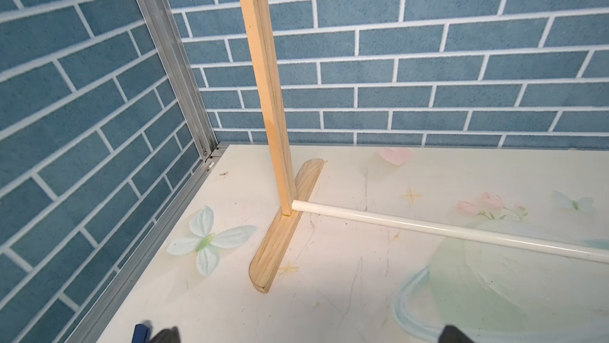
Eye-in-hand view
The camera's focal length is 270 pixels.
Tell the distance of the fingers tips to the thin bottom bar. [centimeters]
36.6 cm

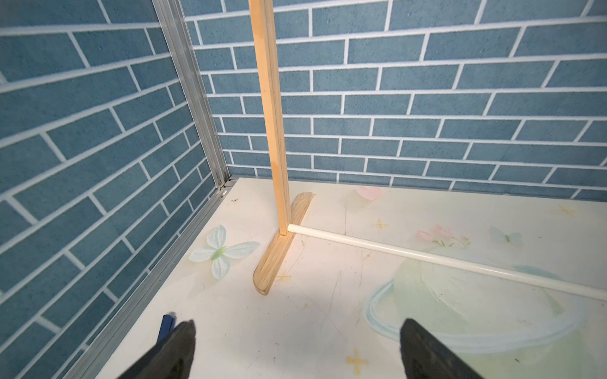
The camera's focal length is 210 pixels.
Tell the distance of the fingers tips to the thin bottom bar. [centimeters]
30.1 cm

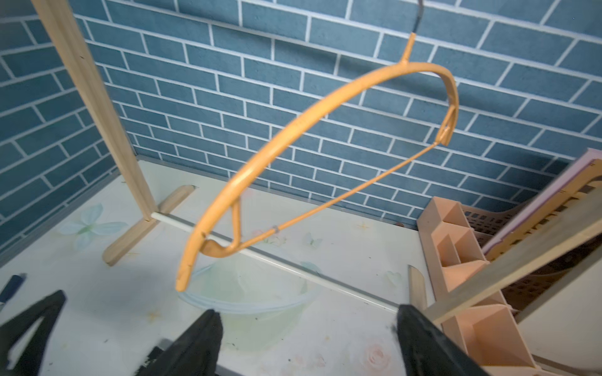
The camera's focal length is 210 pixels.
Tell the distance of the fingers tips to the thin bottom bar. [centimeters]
38.7 cm

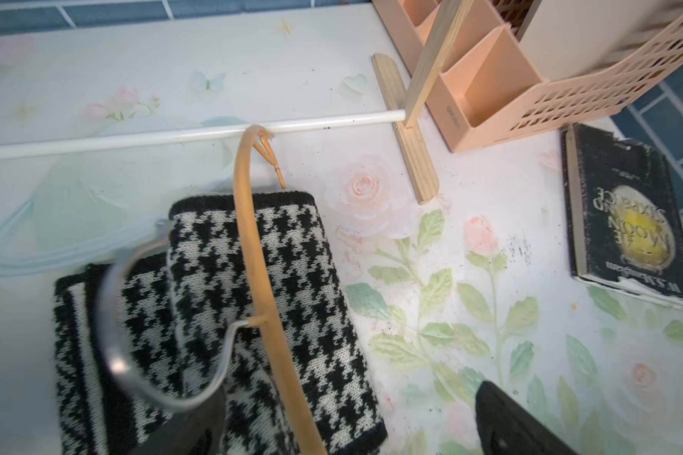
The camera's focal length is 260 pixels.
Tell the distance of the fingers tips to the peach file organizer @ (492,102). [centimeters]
36.1 cm

